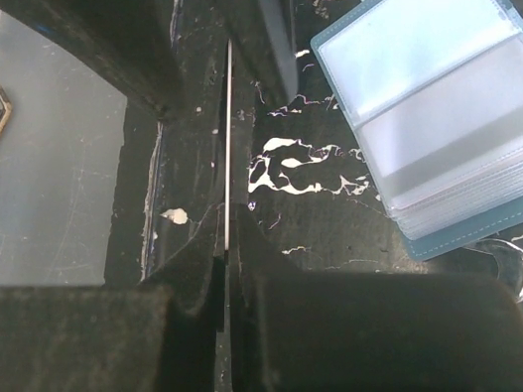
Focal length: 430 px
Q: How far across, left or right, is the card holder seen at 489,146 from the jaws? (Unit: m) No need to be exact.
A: 0.12 right
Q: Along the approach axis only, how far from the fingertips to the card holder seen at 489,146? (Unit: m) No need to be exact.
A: 0.05
